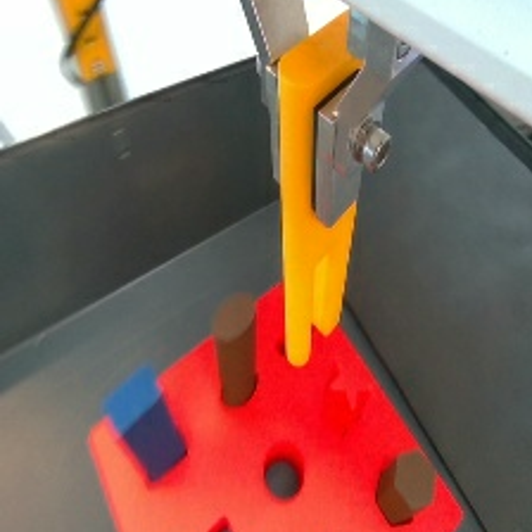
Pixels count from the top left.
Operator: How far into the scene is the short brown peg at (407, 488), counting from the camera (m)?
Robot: about 0.267 metres
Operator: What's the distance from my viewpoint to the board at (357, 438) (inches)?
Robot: about 13.0 inches
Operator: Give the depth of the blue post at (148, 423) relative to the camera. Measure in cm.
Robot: about 23.8 centimetres
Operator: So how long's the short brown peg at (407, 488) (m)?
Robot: about 0.053 metres
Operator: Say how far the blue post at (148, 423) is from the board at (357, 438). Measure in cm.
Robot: about 18.1 centimetres
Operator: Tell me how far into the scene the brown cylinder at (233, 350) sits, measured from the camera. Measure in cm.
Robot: about 26.4 centimetres
